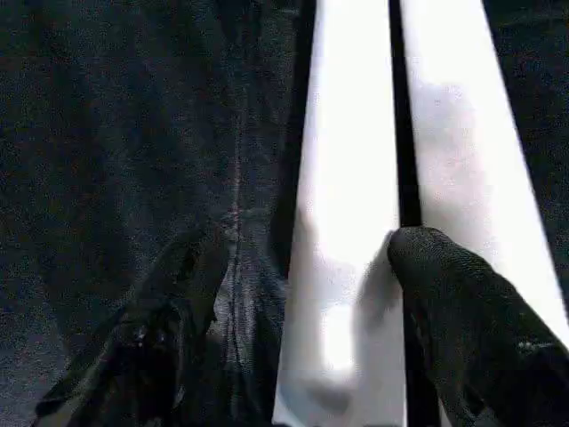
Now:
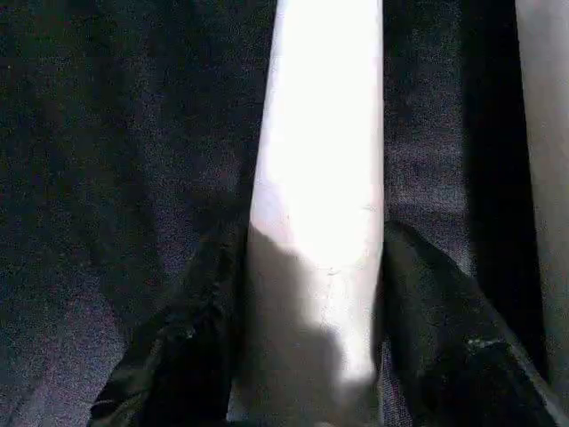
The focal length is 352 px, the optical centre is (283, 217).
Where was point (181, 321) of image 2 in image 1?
on the gripper
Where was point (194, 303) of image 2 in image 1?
on the gripper
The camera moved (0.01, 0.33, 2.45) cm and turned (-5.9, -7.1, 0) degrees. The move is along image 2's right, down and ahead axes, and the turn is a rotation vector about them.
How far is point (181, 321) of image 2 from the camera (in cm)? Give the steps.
Match in image 1: it moves with the camera, so can't triangulate
Depth ≈ 6.5 cm
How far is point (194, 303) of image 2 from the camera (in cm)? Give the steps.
Match in image 1: it moves with the camera, so can't triangulate
Depth ≈ 6.9 cm
